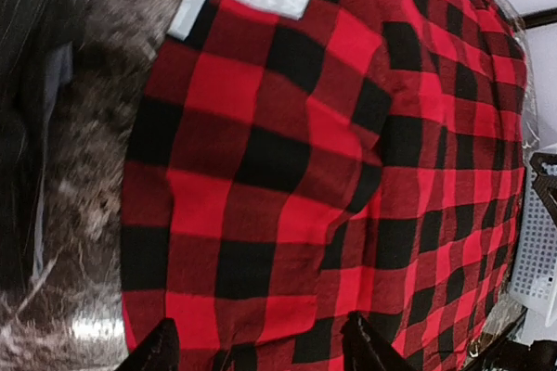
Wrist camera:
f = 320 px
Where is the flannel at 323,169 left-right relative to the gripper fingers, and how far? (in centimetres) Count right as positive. 3.8
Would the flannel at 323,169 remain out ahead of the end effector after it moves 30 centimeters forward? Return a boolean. false
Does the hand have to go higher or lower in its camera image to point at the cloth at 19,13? up
